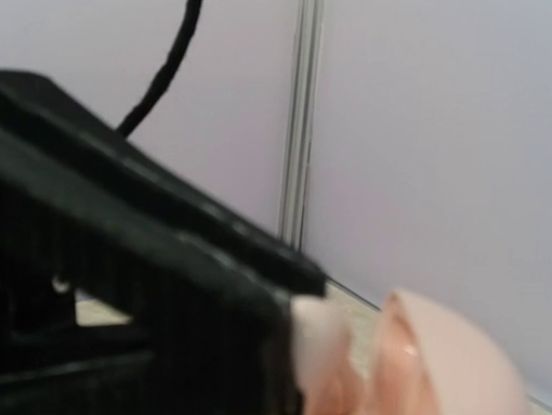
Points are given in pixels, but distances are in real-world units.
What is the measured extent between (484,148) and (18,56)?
1.965ft

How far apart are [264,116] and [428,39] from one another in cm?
30.5

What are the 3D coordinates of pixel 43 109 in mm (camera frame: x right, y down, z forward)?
(-38, -16, 85)

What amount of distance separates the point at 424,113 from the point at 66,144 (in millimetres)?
706

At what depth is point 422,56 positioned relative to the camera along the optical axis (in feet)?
2.385

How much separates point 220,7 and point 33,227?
2.627 ft

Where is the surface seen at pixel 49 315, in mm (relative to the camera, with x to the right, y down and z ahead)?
(-45, 21, 105)

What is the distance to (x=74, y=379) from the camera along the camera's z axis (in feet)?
0.210

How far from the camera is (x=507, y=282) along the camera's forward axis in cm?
65.4

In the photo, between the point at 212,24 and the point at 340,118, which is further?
the point at 340,118

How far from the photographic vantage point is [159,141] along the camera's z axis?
0.807 metres

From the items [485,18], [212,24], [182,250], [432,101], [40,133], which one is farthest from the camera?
[212,24]

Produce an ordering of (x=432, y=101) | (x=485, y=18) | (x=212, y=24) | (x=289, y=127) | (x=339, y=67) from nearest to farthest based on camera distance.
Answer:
(x=485, y=18)
(x=432, y=101)
(x=212, y=24)
(x=339, y=67)
(x=289, y=127)

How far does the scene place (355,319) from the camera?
2.521 ft

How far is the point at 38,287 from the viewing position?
10.2cm

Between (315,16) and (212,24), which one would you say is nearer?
(212,24)

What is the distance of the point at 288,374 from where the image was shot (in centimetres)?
6.1

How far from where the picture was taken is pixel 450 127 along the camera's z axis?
702 millimetres

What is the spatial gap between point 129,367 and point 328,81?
2.841ft

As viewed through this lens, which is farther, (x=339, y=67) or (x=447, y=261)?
(x=339, y=67)

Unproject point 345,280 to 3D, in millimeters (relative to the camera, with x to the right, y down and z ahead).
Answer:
(115, 120, 905)

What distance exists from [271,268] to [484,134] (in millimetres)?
653

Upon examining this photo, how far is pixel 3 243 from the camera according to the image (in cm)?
6.2
